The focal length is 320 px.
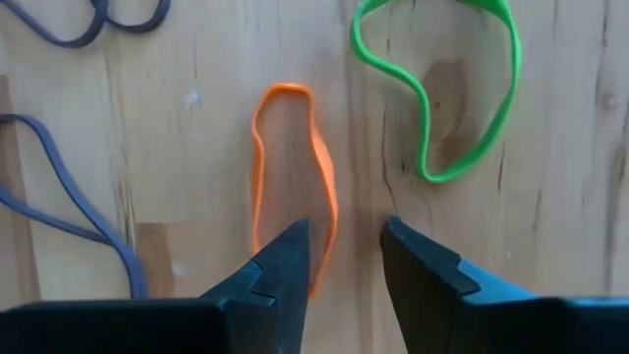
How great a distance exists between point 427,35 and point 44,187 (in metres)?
0.15

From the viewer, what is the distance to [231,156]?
0.11 meters

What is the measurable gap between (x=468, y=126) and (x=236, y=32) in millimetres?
80

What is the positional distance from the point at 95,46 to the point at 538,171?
0.15 m

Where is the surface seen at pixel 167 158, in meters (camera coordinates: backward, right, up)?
(-0.112, -0.054, 0.007)

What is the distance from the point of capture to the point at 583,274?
4.06 inches

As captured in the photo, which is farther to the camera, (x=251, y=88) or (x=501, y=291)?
(x=251, y=88)

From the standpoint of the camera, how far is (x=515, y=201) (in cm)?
10.2

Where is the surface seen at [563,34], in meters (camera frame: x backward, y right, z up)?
(-0.094, 0.072, 0.043)

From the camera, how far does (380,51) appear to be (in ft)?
0.33

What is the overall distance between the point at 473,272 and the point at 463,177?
0.141 ft

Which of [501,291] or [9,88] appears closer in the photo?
[501,291]

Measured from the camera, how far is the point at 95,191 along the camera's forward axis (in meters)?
0.12

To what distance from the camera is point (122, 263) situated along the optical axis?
0.392 feet

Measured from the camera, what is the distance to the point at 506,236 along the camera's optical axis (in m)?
0.10

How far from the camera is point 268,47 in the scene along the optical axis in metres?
0.10

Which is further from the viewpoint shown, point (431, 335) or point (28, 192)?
point (28, 192)

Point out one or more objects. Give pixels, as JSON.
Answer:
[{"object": "green band", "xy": [513, 69]}]
